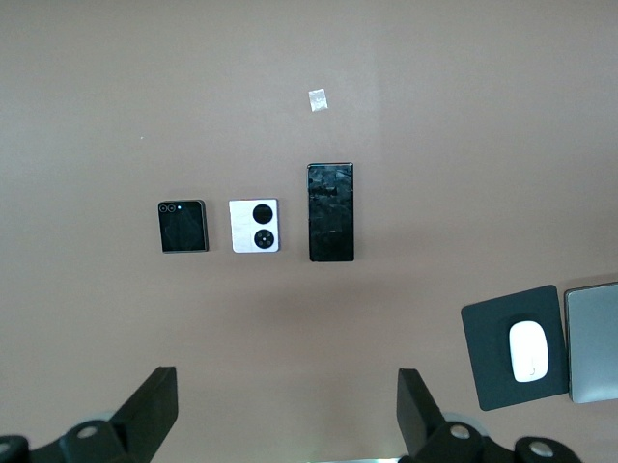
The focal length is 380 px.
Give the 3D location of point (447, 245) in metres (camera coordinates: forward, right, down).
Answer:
(0.605, 0.220, 0.016)

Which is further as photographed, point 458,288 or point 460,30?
point 458,288

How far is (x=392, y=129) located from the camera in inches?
22.51

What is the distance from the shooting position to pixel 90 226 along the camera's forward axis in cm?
61.0

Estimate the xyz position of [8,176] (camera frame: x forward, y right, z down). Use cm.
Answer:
(59.5, -48.7, -9.6)

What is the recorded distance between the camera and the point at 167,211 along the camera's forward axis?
59.2 centimetres

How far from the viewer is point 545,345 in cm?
61.6

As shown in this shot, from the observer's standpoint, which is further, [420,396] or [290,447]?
[290,447]

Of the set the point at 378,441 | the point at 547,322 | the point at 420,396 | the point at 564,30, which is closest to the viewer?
the point at 420,396

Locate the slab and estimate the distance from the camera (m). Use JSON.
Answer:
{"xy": [331, 211], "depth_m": 0.588}

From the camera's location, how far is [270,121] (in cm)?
57.3

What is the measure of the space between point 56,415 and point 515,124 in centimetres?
93.2

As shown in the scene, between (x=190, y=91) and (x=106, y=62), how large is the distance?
132 millimetres

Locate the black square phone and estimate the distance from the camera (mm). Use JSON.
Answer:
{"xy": [182, 226], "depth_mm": 596}

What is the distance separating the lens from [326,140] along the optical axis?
578 mm

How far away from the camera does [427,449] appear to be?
0.098 meters

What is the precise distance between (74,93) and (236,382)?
539 millimetres

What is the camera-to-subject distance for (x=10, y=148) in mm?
586

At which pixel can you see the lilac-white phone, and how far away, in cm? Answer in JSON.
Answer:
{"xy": [255, 226], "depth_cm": 59.4}

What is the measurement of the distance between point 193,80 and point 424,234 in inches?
16.96
